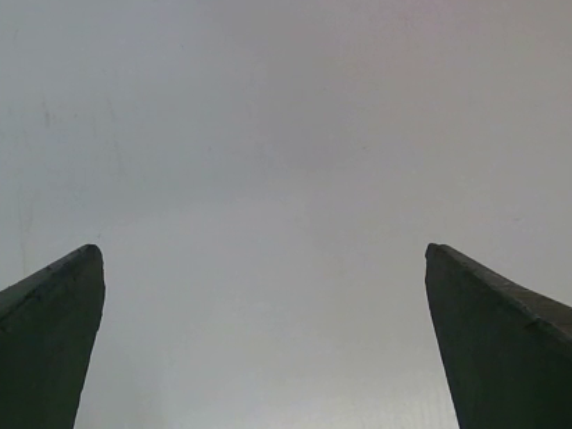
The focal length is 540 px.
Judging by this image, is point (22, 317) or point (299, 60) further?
point (299, 60)

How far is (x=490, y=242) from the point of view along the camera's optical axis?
36.2 centimetres

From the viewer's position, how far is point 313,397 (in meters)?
0.338

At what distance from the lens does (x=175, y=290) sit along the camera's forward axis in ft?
1.101

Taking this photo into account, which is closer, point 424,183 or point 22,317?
point 22,317

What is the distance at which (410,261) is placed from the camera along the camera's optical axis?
354mm

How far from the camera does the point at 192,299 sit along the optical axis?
0.336m

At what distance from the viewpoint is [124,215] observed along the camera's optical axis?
0.337m

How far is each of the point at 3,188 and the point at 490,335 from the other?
313 mm

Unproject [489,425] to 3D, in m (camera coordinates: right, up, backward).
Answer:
(0.041, -0.042, -0.110)

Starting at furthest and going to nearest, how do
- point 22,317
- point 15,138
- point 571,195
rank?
point 571,195 > point 15,138 > point 22,317

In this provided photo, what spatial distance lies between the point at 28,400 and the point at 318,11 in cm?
32.5

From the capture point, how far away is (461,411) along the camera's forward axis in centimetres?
12.5

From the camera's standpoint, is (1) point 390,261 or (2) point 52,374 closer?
(2) point 52,374

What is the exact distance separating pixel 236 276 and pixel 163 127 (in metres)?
0.107

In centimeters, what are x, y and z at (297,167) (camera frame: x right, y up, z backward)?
(0.7, 3.1, -35.3)

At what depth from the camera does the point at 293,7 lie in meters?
0.364

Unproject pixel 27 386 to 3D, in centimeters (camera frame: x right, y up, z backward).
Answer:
(-4.9, -3.2, -10.2)

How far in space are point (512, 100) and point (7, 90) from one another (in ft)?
1.110

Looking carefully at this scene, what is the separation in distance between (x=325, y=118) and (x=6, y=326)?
11.34 inches

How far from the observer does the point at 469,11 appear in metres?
0.379

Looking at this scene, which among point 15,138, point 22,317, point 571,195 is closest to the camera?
point 22,317

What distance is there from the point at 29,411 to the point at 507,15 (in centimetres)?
39.1
